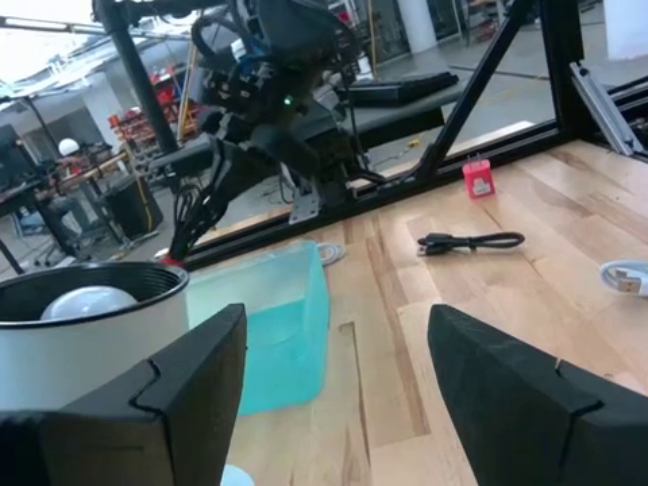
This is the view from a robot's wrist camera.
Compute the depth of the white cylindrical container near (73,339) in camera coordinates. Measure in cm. Approximately 19.4 cm.
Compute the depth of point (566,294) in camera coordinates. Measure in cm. Approximately 41.5 cm.
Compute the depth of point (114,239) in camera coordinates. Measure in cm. Approximately 362.3 cm.
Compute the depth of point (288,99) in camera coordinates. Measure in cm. Approximately 42.0 cm.
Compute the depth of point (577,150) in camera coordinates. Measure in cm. Approximately 68.3 cm.
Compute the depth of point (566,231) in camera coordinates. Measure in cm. Approximately 50.5 cm.
